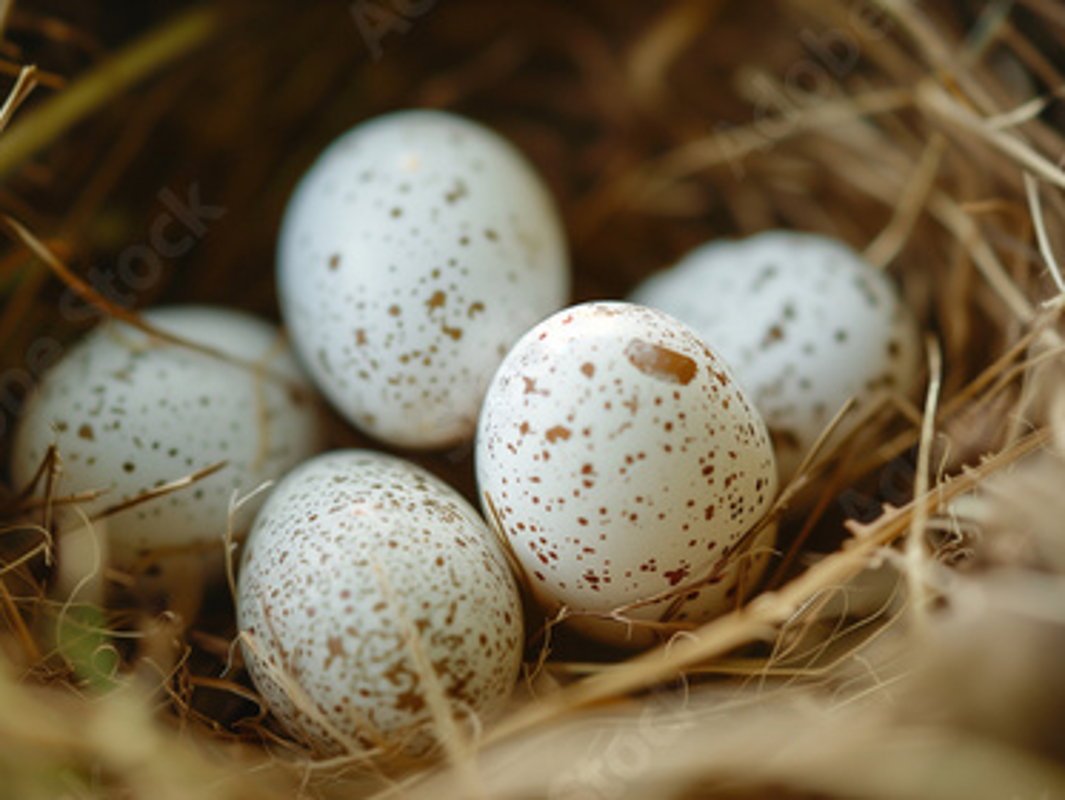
> Judging by the image, how wide do you think the egg at (418, 272) is (mm)? Number only.
17
> Judging by the image, how wide do you think the brown-speckled egg at (623, 467) is (mm)? Number only.
15
> Check the length of the cluster of eggs. [mm] Number only.
52
> Please report the distance between the lens and the brown-speckled egg at (623, 467). [mm] Number only.
75
